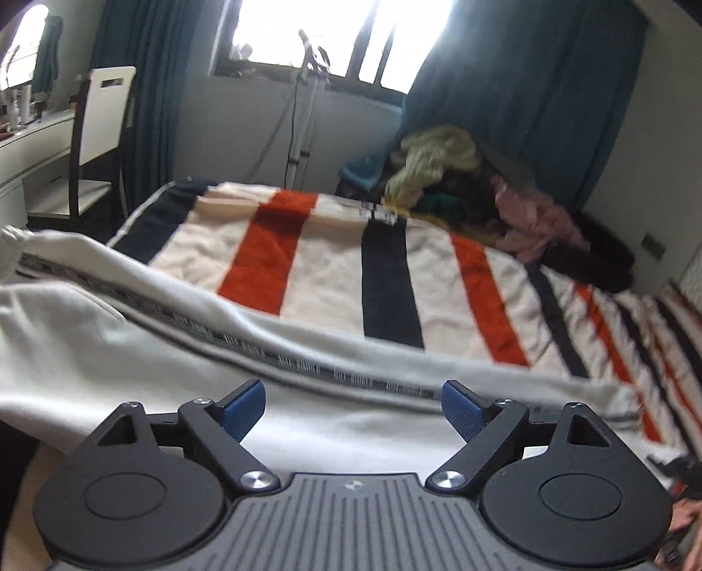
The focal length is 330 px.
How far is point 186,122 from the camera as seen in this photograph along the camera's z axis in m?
1.51

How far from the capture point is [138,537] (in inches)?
1.46

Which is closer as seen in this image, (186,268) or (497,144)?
(186,268)

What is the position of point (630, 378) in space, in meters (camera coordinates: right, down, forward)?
(0.689, 0.177, 0.588)

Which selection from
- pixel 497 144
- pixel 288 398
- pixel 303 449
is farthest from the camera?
pixel 497 144

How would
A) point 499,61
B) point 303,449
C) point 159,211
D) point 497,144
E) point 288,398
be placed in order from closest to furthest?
point 303,449
point 288,398
point 159,211
point 499,61
point 497,144

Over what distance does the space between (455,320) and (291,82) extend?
1.66 meters

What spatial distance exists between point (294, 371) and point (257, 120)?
67.93 inches

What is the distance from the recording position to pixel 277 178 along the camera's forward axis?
170.2 centimetres

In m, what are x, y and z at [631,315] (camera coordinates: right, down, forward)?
(0.912, 0.027, 0.797)

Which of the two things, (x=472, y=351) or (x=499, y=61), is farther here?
(x=499, y=61)

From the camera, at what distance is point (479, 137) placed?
1601 millimetres

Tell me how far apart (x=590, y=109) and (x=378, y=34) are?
143.6 cm

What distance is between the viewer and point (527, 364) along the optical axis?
51.2cm

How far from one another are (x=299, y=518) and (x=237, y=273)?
0.46 m

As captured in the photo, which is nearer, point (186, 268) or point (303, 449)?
point (303, 449)

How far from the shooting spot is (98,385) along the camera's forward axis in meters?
0.23

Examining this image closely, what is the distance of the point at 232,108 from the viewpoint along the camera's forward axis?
1.51 m

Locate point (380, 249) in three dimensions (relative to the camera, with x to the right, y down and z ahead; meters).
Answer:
(0.054, -0.119, 0.670)

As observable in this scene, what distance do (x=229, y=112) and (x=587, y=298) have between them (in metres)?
1.90

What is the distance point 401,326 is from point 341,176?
1345 millimetres

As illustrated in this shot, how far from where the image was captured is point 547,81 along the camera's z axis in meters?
1.36

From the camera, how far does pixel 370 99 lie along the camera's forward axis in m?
1.60
